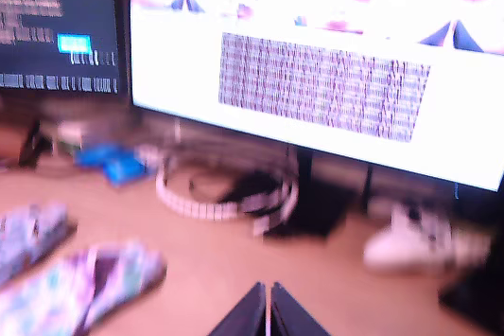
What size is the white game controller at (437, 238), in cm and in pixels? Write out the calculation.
True span ~ 15.3 cm
Edge pixels: (372, 238), (490, 238)
Span in the image = 490 - 372 = 118 px
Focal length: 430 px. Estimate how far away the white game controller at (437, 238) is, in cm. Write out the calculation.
Depth = focal length * true span / span in the image = 430 * 15.3 / 118 = 55.8 cm
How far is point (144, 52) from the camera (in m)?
0.632
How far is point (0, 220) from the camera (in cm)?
52.8
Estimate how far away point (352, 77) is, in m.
0.507
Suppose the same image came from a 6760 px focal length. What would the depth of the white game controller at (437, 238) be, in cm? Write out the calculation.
Depth = focal length * true span / span in the image = 6760 * 15.3 / 118 = 876.5 cm
